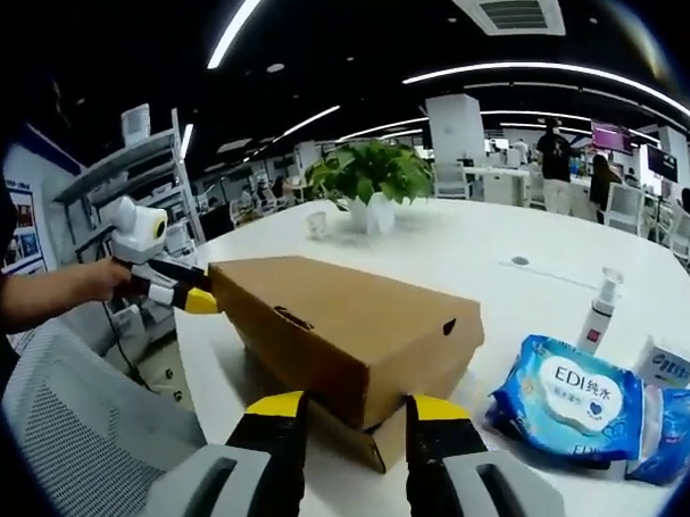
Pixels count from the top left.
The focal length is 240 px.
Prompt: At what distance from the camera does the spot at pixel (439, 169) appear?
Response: approximately 9.9 ft

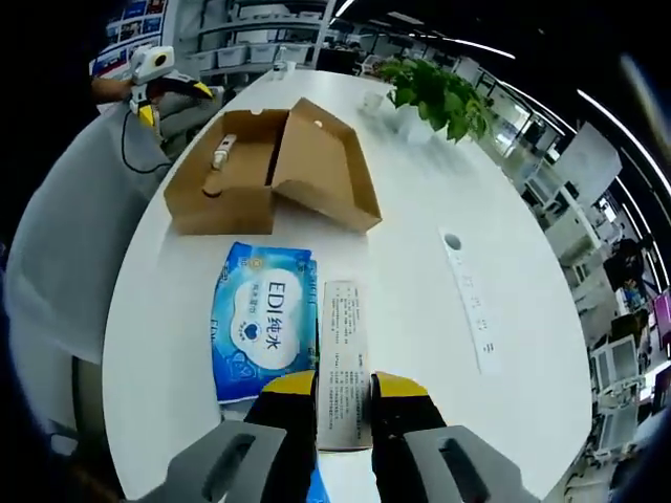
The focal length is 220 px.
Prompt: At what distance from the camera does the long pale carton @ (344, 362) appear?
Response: approximately 0.4 ft

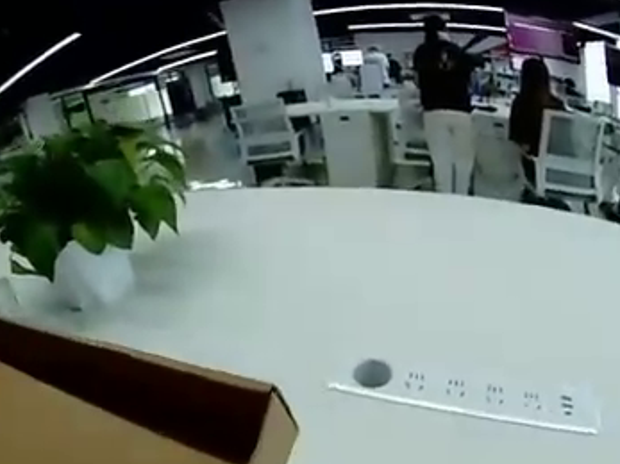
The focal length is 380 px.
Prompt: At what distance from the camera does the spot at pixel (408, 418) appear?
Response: approximately 1.0 ft

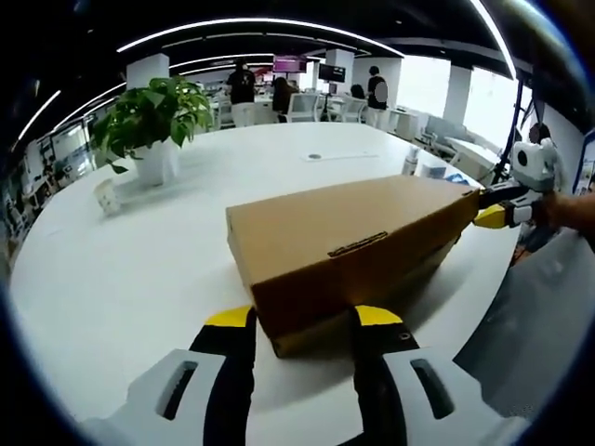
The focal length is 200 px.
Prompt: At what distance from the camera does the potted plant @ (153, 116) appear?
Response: approximately 1.0 ft

